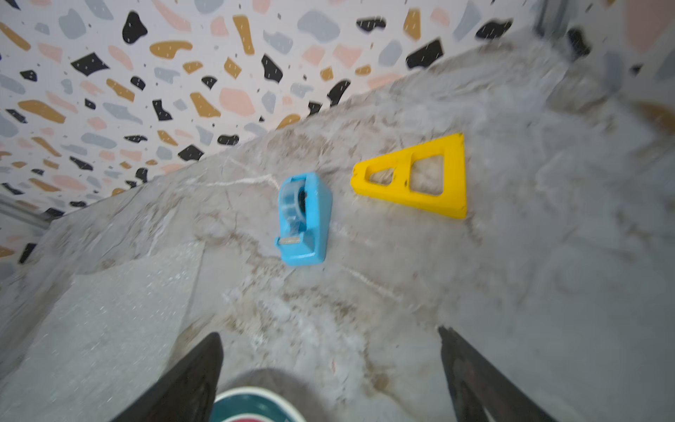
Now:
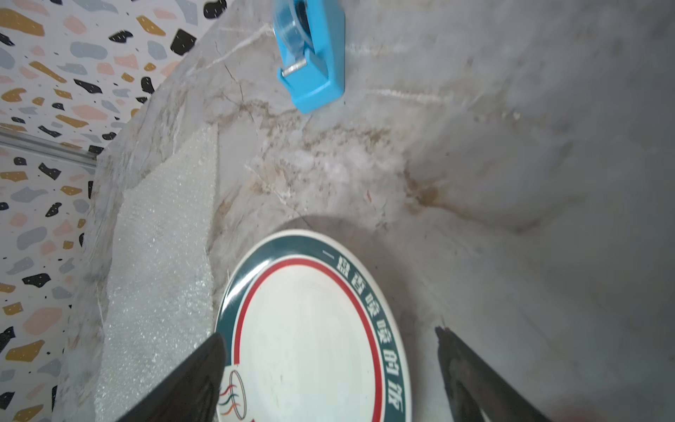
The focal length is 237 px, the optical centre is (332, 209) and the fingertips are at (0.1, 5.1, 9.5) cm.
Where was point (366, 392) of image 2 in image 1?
out of view
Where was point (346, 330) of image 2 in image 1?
out of view
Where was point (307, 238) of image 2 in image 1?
[272, 403]
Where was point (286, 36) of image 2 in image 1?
[286, 210]
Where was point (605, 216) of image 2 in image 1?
out of view
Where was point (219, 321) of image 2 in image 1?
out of view
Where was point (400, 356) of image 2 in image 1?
out of view
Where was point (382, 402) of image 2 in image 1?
out of view
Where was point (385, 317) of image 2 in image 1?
out of view
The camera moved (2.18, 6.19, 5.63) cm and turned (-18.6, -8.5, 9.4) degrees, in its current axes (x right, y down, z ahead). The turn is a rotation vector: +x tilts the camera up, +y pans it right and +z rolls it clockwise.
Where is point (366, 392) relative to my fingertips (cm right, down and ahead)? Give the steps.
In image 1: out of view, so can't triangulate
Depth: about 15.0 cm
Right of the camera: about 2.1 cm
Down from the camera: about 10.8 cm
Offset = (right, down, depth) - fingertips = (2.1, 10.8, 15.0) - (0.1, 5.1, 9.5) = (2.0, 5.7, 5.5) cm
Is that point where the fingertips would close? no
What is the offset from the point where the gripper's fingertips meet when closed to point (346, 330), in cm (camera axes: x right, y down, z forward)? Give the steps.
In image 1: out of view, so can't triangulate
Depth: about 16.5 cm
Right of the camera: about 0.9 cm
Down from the camera: about 7.9 cm
Offset = (right, down, depth) - fingertips = (0.9, 7.9, 16.5) - (0.1, 5.1, 9.5) = (0.8, 2.8, 7.0) cm
Is that point where the fingertips would close? no
